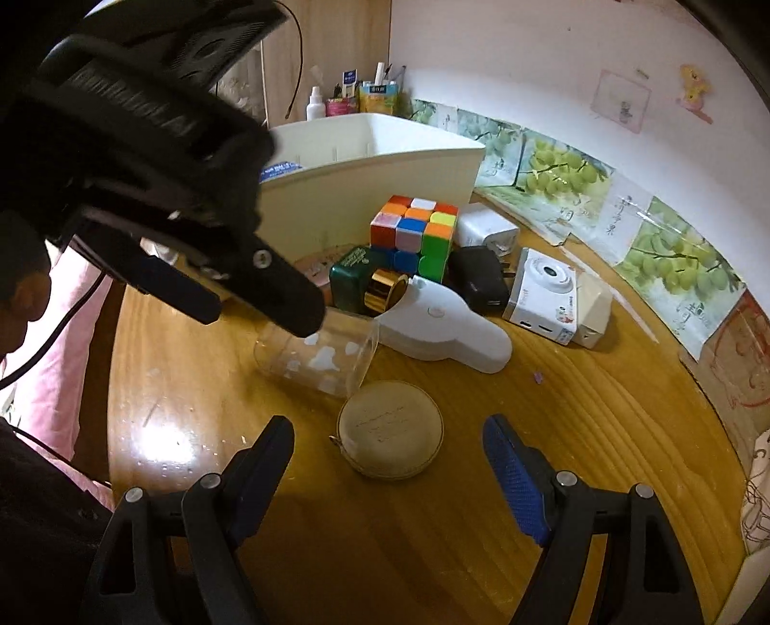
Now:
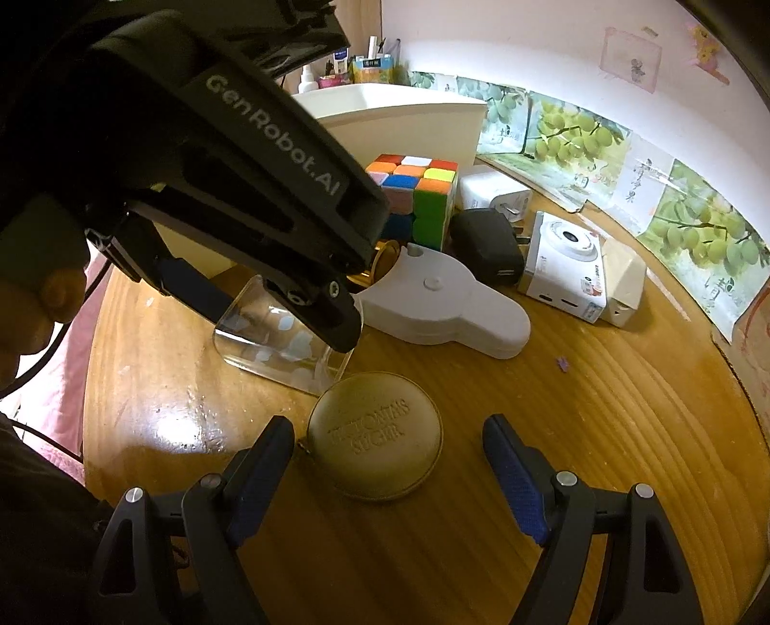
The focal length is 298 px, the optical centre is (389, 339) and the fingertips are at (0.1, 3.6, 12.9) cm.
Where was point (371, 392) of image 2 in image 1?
[387, 396]
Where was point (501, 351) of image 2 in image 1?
[488, 366]
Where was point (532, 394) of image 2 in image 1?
[513, 401]
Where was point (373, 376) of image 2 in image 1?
[388, 383]
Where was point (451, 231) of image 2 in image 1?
[449, 265]
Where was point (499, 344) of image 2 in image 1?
[486, 361]
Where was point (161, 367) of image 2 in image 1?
[192, 371]
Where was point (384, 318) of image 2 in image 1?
[395, 338]
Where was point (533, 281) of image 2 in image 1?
[516, 310]
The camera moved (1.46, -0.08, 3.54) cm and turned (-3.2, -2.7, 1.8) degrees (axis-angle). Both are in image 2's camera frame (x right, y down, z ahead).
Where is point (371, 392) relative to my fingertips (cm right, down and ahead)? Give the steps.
In image 1: (387, 396)
Lens distortion: small
Without the rotation = (387, 396) rotated by (3.2, 2.7, -1.8) degrees = (403, 379)
Parallax in x = 403 - 371 = 32 px
Pixels from centre = 403 - 389 = 14 px
Depth = (focal length × move right - pixels from centre × move ahead) / parallax = (298 × 1.46 - 14 × 3.54) / 32 = (435.08 - 49.56) / 32 = 385.52 / 32 = 12.0 cm
Right of the camera = (x - centre x) × depth / focal length = (371 - 389) × 12.0 / 298 = -0.7 cm
Down from the camera = (y - centre y) × depth / focal length = (392 - 339) × 12.0 / 298 = 2.1 cm
From the fingertips = (right, down, depth) - fingertips = (-0.7, 2.1, 12.0) - (0.1, 3.6, 12.9) = (-0.8, -1.5, -0.9) cm
Is that point where the fingertips would close? maybe
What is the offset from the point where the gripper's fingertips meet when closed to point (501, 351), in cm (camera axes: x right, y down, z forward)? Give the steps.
In image 1: (488, 366)
Lens distortion: small
Without the rotation = (488, 366) rotated by (3.2, 2.7, -1.8) degrees = (504, 346)
Parallax in y = 346 - 351 = -5 px, too small to triangulate
Depth ≈ 13.7 cm
Right of the camera ≈ 5.4 cm
Down from the camera ≈ 0.5 cm
From the fingertips = (right, down, depth) - fingertips = (5.4, 0.5, 13.7) - (0.1, 3.6, 12.9) = (5.3, -3.1, 0.8) cm
Is that point where the fingertips would close? no
